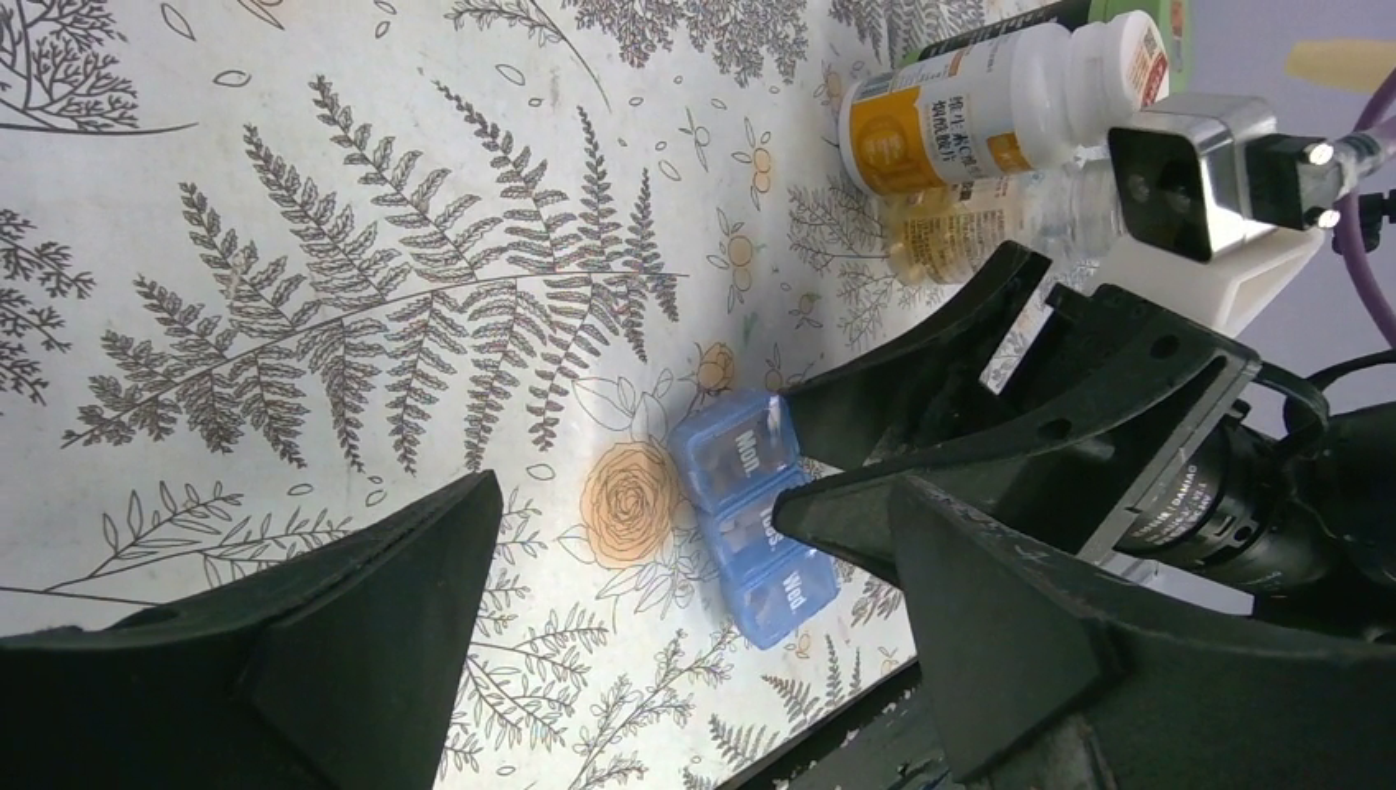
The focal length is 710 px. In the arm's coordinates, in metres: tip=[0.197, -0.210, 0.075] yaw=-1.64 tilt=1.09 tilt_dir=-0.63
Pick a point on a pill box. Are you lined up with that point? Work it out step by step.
Pill box: at (735, 445)
Where the gripper would land if it went straight down: (520, 465)
Offset right in the image ≈ 0.065 m
Offset up in the image ≈ 0.003 m
Image right, in the arm's axes = (cos(yaw), sin(yaw)) = (cos(-1.64), sin(-1.64)) = (-0.069, -0.998)
Image up, in the arm's axes = (-sin(yaw), cos(yaw)) = (0.998, -0.069)
Move = offset right × image right + offset up × image up = 0.065 × (-0.069, -0.998) + 0.003 × (0.998, -0.069) = (-0.001, -0.065) m
New position = tip + move = (0.197, -0.210) + (-0.001, -0.065) = (0.196, -0.275) m
Length of the move = √((-0.001)² + (-0.065)²) = 0.065 m
Lined up (within 0.02 m)? 0.065 ≥ 0.02, so no
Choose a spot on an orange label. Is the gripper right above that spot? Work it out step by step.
Orange label: at (884, 116)
Where the gripper would land if it went straight down: (520, 465)
Offset right in the image ≈ 0.145 m
Offset up in the image ≈ 0.128 m
Image right, in the arm's axes = (cos(yaw), sin(yaw)) = (cos(-1.64), sin(-1.64)) = (-0.069, -0.998)
Image up, in the arm's axes = (-sin(yaw), cos(yaw)) = (0.998, -0.069)
Move = offset right × image right + offset up × image up = 0.145 × (-0.069, -0.998) + 0.128 × (0.998, -0.069) = (0.118, -0.154) m
New position = tip + move = (0.197, -0.210) + (0.118, -0.154) = (0.315, -0.364) m
Length of the move = √(0.118² + (-0.154)²) = 0.194 m
Lined up (within 0.02 m)? 0.194 ≥ 0.02, so no
